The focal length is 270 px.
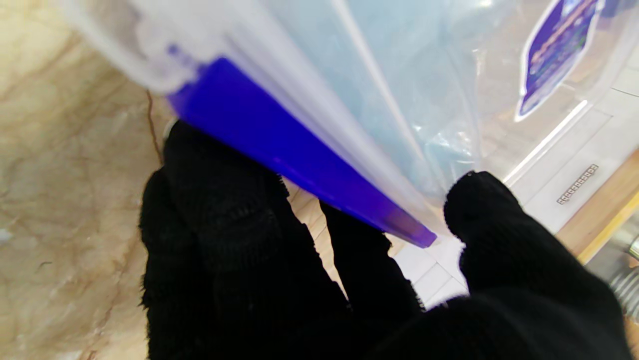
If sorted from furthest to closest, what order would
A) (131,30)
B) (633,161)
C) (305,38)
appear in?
(633,161)
(305,38)
(131,30)

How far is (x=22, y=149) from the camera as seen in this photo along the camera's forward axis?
0.274 ft

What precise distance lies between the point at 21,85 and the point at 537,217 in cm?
51.0

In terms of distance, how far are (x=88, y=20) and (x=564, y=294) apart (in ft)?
0.44

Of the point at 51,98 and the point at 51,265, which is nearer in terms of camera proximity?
the point at 51,98

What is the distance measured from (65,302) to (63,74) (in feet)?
0.36

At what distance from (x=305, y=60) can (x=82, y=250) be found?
0.12 metres

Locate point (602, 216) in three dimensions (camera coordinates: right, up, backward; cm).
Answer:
(37.6, -4.9, -35.5)

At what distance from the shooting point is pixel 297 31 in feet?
0.31

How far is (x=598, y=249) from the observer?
339 mm

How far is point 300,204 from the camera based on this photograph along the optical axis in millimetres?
186

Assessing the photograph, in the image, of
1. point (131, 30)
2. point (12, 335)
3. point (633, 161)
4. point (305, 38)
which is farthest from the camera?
point (633, 161)

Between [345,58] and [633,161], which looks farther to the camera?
[633,161]

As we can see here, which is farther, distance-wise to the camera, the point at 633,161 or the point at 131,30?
the point at 633,161

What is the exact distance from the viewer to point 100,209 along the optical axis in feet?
0.36

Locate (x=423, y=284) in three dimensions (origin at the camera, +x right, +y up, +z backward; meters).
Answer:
(0.148, -0.149, -0.388)

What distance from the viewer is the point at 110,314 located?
0.476 ft

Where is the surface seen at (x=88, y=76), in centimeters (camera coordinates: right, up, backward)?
(-7.0, 3.1, -8.2)

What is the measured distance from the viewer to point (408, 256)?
0.41 m

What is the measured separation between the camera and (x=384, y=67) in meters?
0.12

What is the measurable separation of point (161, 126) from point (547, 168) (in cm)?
50.9

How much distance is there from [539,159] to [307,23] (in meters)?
0.47

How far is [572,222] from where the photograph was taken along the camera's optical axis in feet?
1.20
